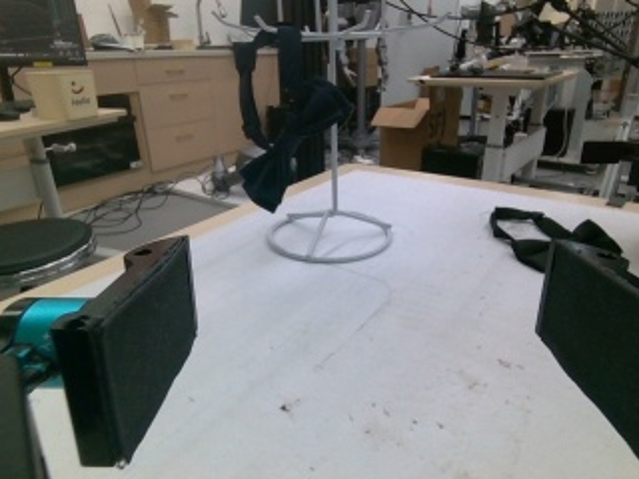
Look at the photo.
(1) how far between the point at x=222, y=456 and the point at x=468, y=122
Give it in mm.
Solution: 3857
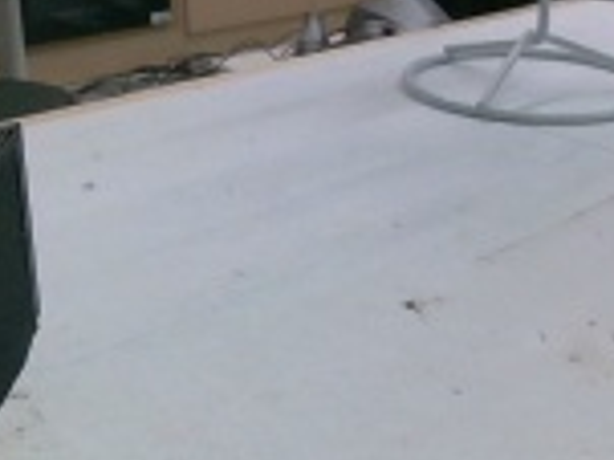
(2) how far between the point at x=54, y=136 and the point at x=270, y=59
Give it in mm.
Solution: 2548
